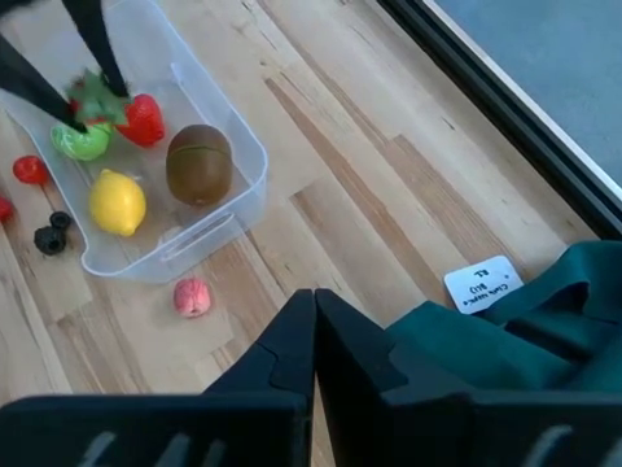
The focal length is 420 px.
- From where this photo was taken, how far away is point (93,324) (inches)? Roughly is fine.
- It's about 13 in away.
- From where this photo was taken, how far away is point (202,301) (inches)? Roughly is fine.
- It's about 13 in away.
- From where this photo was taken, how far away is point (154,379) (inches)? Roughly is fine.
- It's about 12 in away.
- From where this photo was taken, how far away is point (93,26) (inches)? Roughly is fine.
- It's about 10 in away.
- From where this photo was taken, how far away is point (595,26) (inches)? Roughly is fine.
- It's about 58 in away.
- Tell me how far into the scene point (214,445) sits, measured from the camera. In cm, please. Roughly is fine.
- Its depth is about 4 cm.
